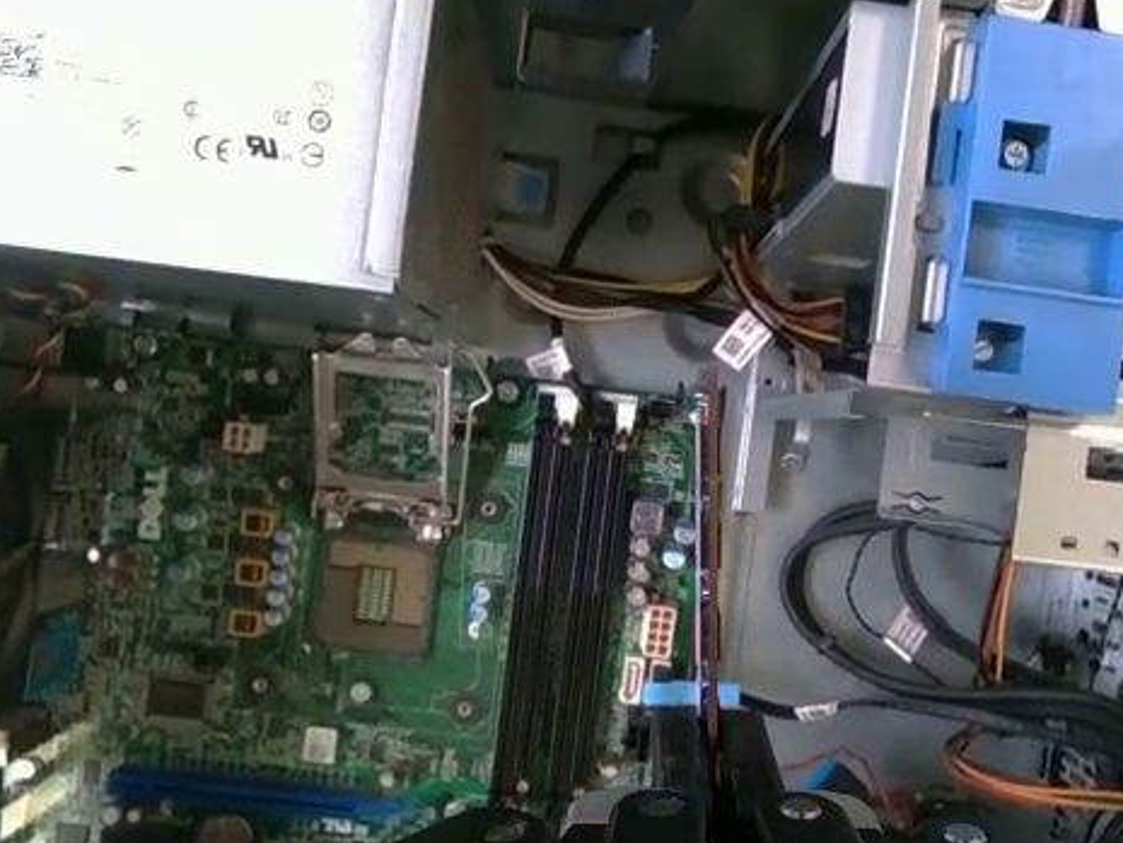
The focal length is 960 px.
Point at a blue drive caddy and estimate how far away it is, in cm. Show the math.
Position in the image: (1042, 192)
Opposite edges: (1007, 398), (1057, 27)
Apparent span = sqrt((1057 - 1007)^2 + (398 - 27)^2) = 374 px
Real span: about 8.0 cm
Depth = focal length * real span / apparent span = 960 * 8.0 / 374 = 20.5 cm
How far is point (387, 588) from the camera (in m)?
0.35
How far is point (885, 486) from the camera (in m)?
0.32
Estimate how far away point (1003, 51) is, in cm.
20.2
